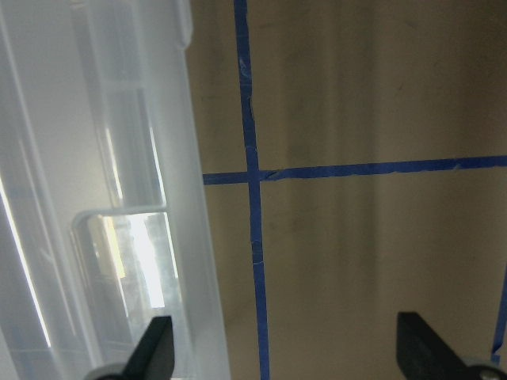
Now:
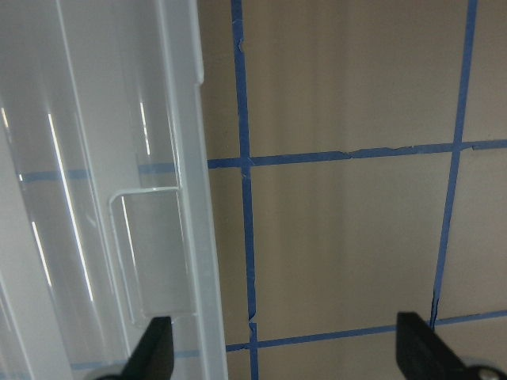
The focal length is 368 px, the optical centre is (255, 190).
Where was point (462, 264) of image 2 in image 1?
out of view
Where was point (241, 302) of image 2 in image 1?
[487, 330]
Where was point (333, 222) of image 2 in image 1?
out of view
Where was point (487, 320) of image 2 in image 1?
out of view
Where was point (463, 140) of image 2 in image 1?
out of view
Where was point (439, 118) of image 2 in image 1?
out of view
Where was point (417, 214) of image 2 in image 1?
out of view
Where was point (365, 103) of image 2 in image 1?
out of view
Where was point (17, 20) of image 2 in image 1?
out of view
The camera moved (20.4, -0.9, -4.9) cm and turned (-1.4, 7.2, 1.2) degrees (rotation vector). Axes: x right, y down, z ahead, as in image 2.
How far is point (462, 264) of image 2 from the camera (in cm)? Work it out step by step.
Match in image 1: out of view, so can't triangulate
Estimated depth ≈ 46.7 cm
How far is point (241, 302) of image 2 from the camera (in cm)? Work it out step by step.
Match in image 1: (487, 330)
Lens distortion: small
Without the rotation = (487, 330) rotated by (1.4, -7.2, -1.2) degrees = (428, 307)
Parallax in x = 428 − 241 = 187 px
Pixels from centre = 428 − 255 = 173 px
Depth = (focal length × move right − pixels from centre × move ahead) / parallax = (368 × 20.4 − 173 × (-4.9)) / 187 = (7507.2 − (-847.7)) / 187 = 8354.9 / 187 = 44.7 cm
